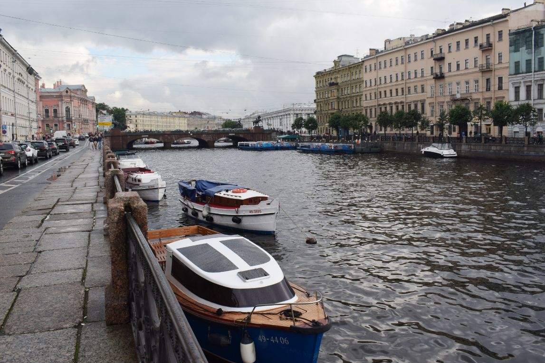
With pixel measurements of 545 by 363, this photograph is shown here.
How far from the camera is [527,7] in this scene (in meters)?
61.5

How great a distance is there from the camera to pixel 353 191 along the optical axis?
1238 inches

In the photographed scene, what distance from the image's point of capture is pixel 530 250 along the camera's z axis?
16.2 m

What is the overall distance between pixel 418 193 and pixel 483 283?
56.1 ft

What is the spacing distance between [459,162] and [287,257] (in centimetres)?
4176

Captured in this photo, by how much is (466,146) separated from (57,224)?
53.9 m

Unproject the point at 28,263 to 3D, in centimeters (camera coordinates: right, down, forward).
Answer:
(-409, 138, 811)

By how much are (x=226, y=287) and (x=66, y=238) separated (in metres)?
3.88

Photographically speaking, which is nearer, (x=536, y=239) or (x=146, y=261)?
(x=146, y=261)

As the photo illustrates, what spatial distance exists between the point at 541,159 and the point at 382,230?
34244 millimetres

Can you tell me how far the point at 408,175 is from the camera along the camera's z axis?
132ft

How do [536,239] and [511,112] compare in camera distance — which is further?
[511,112]

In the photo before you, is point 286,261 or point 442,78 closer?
point 286,261

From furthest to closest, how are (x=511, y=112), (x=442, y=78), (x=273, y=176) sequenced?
(x=442, y=78) → (x=511, y=112) → (x=273, y=176)

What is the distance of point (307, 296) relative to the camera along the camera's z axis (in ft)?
29.6

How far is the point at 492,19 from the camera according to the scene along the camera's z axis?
65.4 meters

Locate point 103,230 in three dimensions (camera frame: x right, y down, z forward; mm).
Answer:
(-3547, 1040, 10199)

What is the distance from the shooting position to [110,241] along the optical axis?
5232 millimetres

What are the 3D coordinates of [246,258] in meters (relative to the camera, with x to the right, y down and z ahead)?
(-0.50, 1.49, 9.35)

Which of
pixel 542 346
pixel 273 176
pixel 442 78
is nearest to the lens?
pixel 542 346

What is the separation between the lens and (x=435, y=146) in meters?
59.9

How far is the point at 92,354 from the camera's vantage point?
15.5ft

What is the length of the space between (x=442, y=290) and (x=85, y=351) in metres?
10.1
